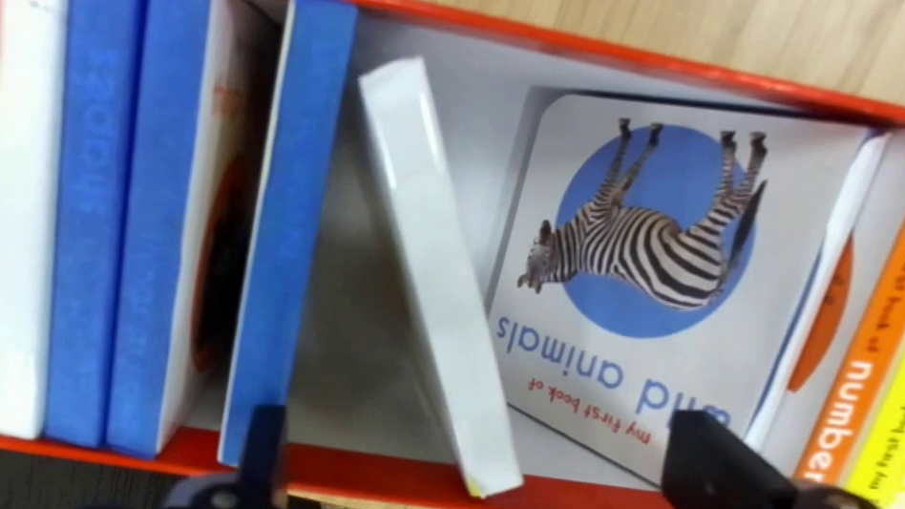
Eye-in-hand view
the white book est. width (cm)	1.5
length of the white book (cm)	9.9
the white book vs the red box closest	white book
